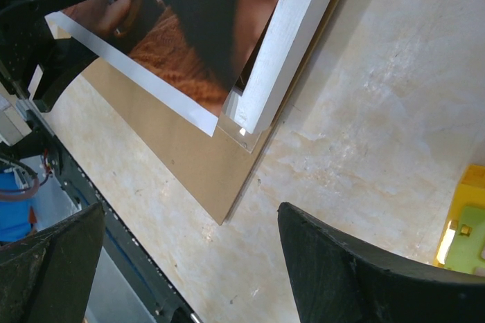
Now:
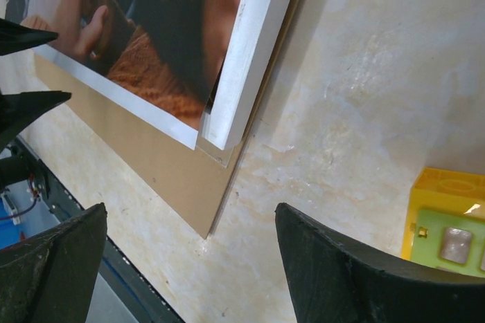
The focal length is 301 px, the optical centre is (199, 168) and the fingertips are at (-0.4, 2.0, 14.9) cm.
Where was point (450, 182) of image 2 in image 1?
out of view
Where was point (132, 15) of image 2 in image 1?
out of view
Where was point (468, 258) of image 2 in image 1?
out of view
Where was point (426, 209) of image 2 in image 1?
[472, 207]
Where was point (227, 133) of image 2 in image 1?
[258, 117]
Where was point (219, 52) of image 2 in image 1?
[250, 40]
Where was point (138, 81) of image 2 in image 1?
[162, 63]
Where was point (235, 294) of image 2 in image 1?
[246, 282]
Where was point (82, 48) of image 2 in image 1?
[107, 24]
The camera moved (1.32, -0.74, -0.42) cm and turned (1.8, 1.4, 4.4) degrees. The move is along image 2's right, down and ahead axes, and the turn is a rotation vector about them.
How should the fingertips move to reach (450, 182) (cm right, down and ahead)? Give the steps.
Same point in image 1: out of view, so can't triangulate
Depth ≈ 14.0 cm
Right of the camera ≈ 11.9 cm
Down from the camera ≈ 0.7 cm
From the fingertips = (right, down, depth) - fingertips = (11.9, 0.7, 14.0) - (-0.4, 2.0, 14.9) = (12.3, -1.3, -0.9) cm
Between the fingers? no
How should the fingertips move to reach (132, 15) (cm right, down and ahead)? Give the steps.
Same point in image 1: out of view, so can't triangulate
Depth ≈ 26.0 cm
Right of the camera = (x - centre x) × depth / focal length = (132 - 199) × 26.0 / 301 = -5.8 cm
Down from the camera = (y - centre y) × depth / focal length = (15 - 168) × 26.0 / 301 = -13.2 cm
From the fingertips = (right, down, depth) - fingertips = (-5.8, -13.2, 26.0) - (-0.4, 2.0, 14.9) = (-5.4, -15.2, 11.1) cm
Between the fingers? no
